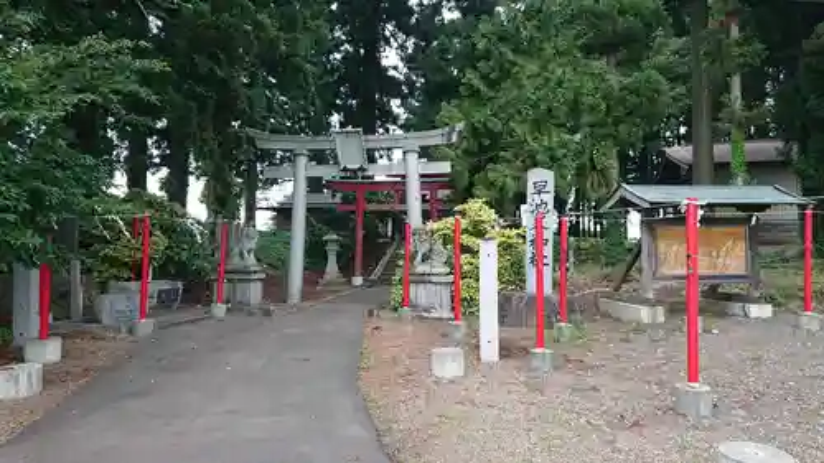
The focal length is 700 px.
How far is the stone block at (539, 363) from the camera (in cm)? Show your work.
Edge pixels: (541, 348), (541, 376)
Actual span ≈ 30.7 cm
Span in pixels = 376 - 348 = 28 px
Depth = focal length × actual span / span in pixels = 700 × 30.7 / 28 = 767.5 cm
